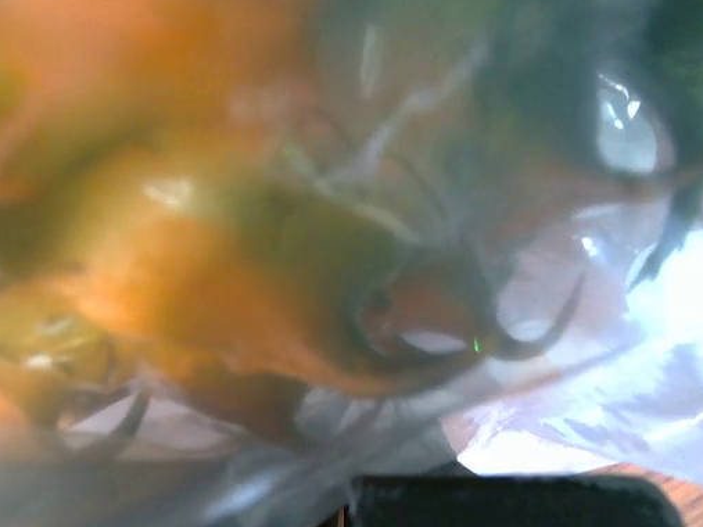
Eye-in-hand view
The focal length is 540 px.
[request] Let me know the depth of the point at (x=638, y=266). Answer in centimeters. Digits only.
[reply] 11.0
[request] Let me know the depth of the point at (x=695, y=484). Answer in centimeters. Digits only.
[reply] 14.8
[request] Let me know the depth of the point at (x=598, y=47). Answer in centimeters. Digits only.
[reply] 9.1
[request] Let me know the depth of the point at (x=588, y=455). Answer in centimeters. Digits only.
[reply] 15.1
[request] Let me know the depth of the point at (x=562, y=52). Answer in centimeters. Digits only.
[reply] 9.2
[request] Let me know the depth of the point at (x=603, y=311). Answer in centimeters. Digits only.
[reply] 11.4
